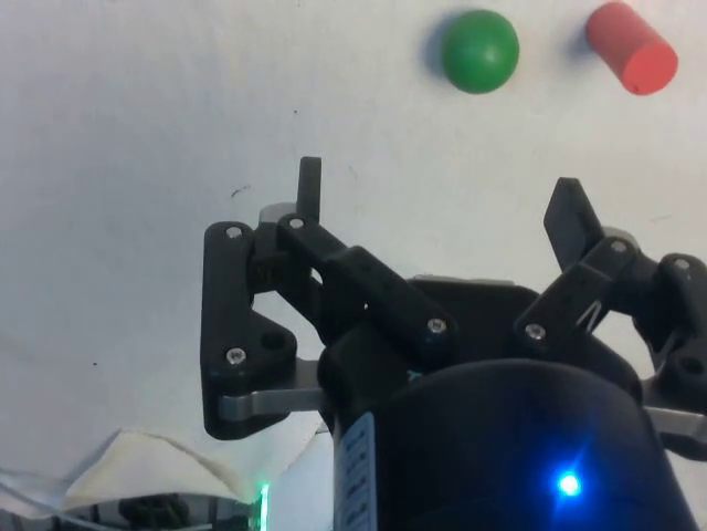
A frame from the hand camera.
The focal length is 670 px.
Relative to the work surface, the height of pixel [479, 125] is 0.0 cm.
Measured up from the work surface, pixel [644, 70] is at 6.0 cm.
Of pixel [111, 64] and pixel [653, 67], pixel [653, 67] is higher.
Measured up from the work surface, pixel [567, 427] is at 32.2 cm.
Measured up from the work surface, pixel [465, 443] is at 32.4 cm.
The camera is 38.8 cm above the work surface.
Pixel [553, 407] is 31.8 cm above the work surface.
